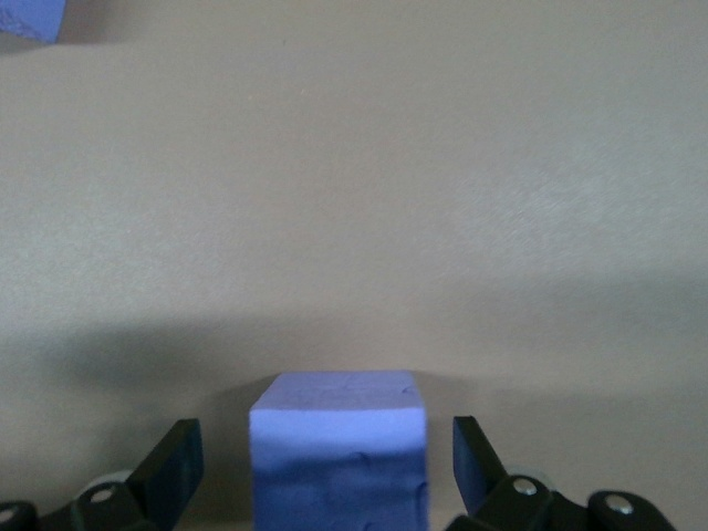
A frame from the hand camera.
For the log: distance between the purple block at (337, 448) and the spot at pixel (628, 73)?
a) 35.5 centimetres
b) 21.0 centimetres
b) 21.0 centimetres
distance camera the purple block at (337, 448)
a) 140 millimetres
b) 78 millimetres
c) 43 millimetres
a) 140 millimetres
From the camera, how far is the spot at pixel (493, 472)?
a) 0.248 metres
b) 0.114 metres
b) 0.114 metres
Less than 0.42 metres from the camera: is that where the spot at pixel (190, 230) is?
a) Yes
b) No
a) Yes
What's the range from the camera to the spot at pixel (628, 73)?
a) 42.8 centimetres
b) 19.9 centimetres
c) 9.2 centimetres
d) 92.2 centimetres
b) 19.9 centimetres
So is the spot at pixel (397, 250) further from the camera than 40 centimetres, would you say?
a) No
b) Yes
a) No
